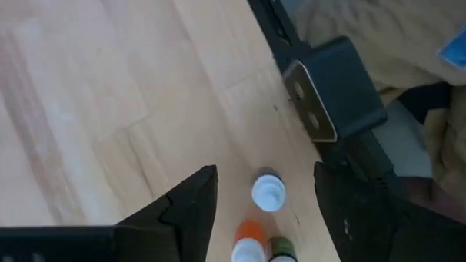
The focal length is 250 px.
Before approaching the small bottle at [250, 241], the arm must first move 1 cm to the left and 5 cm down.
Right now, the white cap at [268, 187] is 2 cm from the gripper tips.
